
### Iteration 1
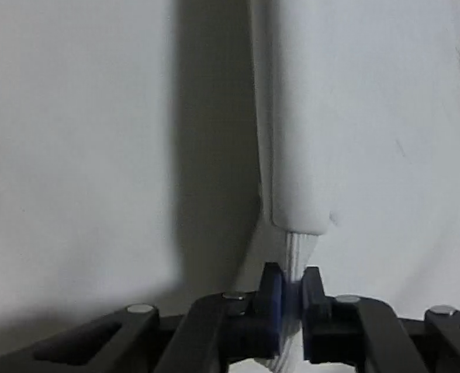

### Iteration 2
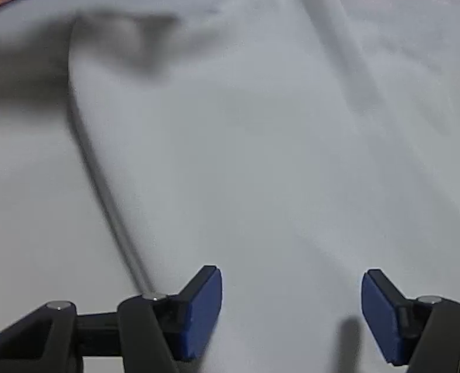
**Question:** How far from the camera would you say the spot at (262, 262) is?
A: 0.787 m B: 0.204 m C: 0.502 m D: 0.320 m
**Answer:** B: 0.204 m

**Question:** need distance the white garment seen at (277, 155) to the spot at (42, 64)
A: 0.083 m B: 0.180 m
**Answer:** B: 0.180 m

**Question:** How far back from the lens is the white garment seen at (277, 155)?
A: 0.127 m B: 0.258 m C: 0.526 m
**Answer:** B: 0.258 m

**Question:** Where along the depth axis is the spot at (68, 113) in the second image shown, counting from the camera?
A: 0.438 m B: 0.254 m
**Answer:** B: 0.254 m

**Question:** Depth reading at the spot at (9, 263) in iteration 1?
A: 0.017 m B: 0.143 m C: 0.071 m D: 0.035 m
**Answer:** B: 0.143 m

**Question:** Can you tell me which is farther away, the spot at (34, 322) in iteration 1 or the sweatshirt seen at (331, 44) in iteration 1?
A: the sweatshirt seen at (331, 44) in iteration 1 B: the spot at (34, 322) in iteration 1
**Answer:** A: the sweatshirt seen at (331, 44) in iteration 1

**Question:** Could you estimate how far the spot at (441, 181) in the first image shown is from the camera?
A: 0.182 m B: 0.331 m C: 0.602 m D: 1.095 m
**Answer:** B: 0.331 m

